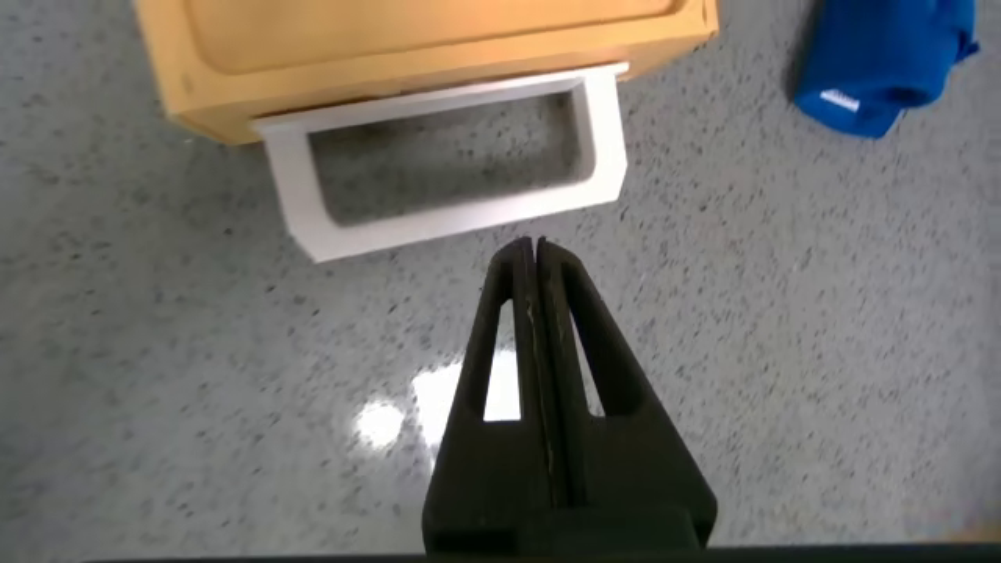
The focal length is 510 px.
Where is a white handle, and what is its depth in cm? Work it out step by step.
Pixel: (332, 241)
Opposite edges: (279, 192), (621, 134)
Apparent span = sqrt((621 - 279)**2 + (192 - 134)**2) = 347 px
Physical span ~ 14.4 cm
Depth = focal length * physical span / apparent span = 510 * 14.4 / 347 = 21.2 cm
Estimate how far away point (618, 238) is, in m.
0.274
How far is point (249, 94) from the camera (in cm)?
15.5
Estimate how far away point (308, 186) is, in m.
0.196
